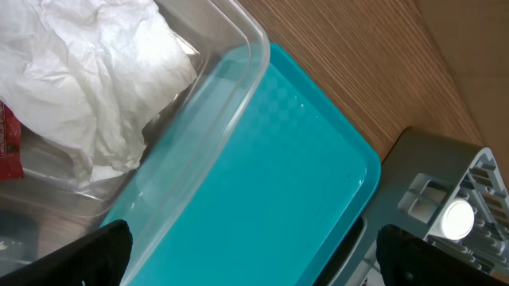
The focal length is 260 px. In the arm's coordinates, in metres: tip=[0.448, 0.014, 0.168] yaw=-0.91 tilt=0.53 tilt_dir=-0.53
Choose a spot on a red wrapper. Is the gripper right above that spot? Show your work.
Red wrapper: at (17, 174)
Going straight down, the gripper lands at: (200, 174)
Offset right in the image ≈ -0.099 m
Offset up in the image ≈ -0.003 m
Image right, in the arm's axes = (cos(yaw), sin(yaw)) = (cos(-0.91), sin(-0.91)) = (0.614, -0.790)
Image up, in the arm's axes = (-sin(yaw), cos(yaw)) = (0.790, 0.614)
Move = offset right · image right + offset up · image up = -0.099 · (0.614, -0.790) + (-0.003) · (0.790, 0.614) = (-0.063, 0.076) m
Target = tip + move = (0.448, 0.014) + (-0.063, 0.076) = (0.385, 0.090) m
Distance to move = √((-0.063)² + 0.076²) = 0.099 m
Lined up (within 0.02 m)? 0.099 ≥ 0.02, so no
